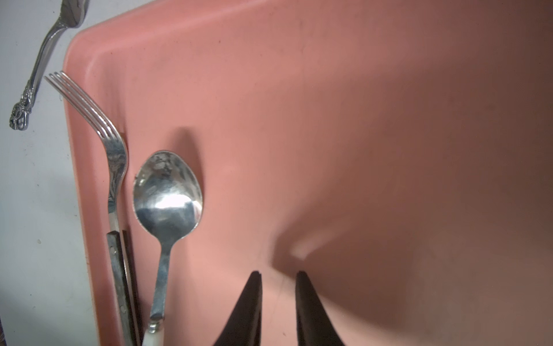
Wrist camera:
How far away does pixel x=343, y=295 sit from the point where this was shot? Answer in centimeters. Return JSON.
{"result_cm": 9.4}
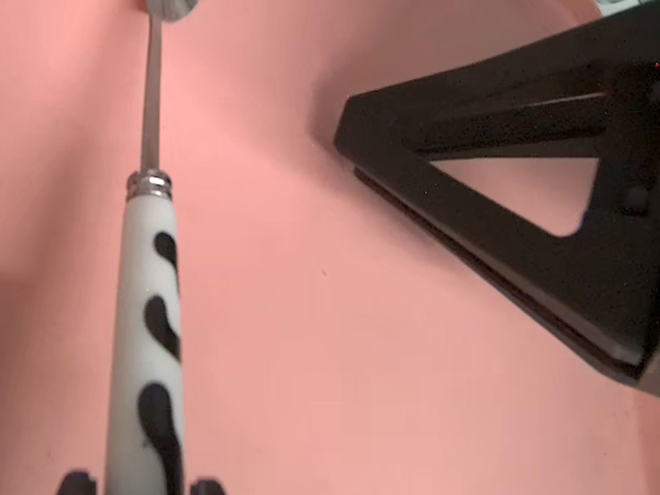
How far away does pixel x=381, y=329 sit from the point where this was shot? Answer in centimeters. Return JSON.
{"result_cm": 20.6}
